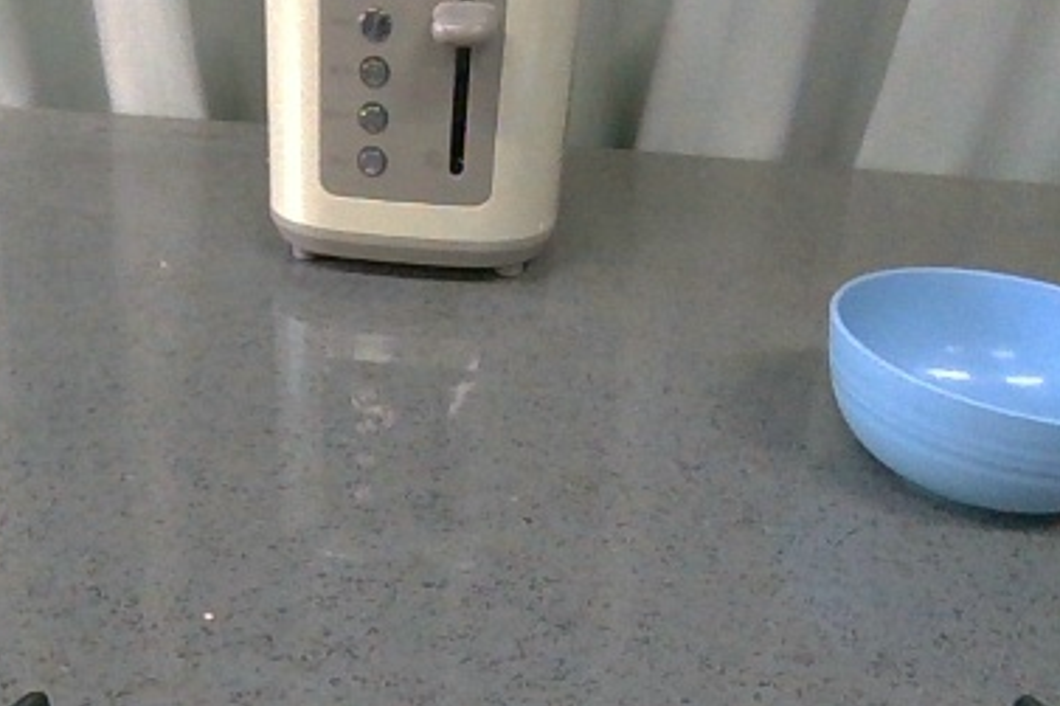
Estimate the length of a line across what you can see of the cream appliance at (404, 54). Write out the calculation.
Physical size ≈ 14.2 cm
Edge pixels: (268, 43), (570, 68)
Apparent size = √((570 − 268)² + (68 − 43)²) = 303 px
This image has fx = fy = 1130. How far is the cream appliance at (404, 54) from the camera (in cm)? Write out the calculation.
Depth = focal length × physical size / apparent size = 1130 × 14.2 / 303 = 53.0 cm
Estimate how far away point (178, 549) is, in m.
0.372
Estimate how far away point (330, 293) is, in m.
0.559
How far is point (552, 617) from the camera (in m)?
0.348
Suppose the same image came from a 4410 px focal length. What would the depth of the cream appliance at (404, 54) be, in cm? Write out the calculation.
Depth = focal length × physical size / apparent size = 4410 × 14.2 / 303 = 206.7 cm
